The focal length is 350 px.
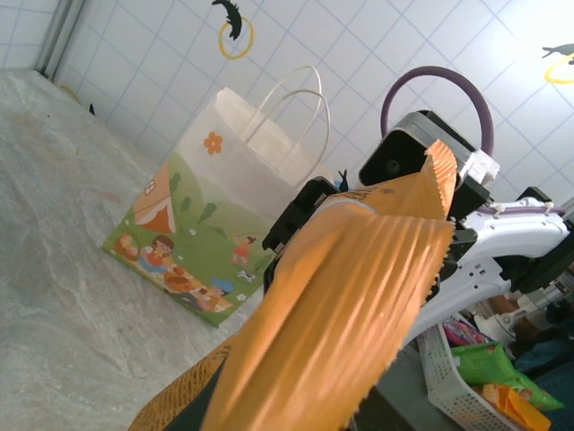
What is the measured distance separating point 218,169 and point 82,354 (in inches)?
9.93

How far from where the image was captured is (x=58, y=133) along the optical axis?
609 mm

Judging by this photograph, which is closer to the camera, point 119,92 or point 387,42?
point 387,42

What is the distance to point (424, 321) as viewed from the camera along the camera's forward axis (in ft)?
1.63

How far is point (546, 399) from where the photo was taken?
72.1 centimetres

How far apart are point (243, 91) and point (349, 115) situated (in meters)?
0.23

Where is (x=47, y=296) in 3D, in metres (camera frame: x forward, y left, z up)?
(0.401, 0.274, -0.091)

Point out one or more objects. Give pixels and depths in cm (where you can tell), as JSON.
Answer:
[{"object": "white basket", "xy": [444, 372], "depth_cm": 76.2}, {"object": "packet", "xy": [350, 297]}]

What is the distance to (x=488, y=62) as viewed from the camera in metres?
0.66

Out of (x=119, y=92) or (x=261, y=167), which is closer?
(x=261, y=167)

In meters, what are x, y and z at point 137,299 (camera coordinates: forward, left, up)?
(0.477, 0.202, -0.112)

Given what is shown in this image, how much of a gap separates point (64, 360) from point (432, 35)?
0.76 meters

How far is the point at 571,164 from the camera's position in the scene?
711 millimetres

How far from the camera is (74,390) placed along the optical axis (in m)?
0.35

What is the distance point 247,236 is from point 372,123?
16.87 inches

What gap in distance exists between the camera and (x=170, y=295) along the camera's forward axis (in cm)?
51.2

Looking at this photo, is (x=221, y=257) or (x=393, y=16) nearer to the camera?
(x=221, y=257)

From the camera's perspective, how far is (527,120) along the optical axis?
2.257 feet
